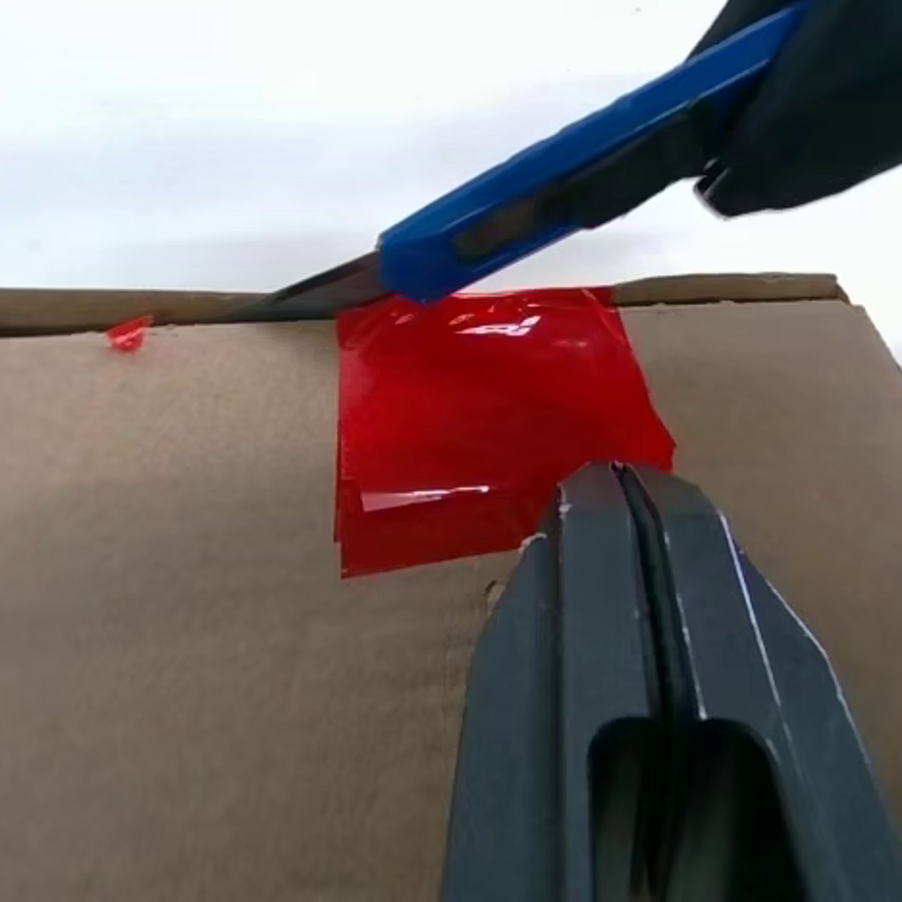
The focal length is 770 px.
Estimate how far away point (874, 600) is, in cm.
10.6
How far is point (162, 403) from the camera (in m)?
0.111
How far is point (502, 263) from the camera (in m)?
0.110
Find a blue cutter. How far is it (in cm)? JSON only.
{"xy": [502, 216], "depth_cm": 10.9}
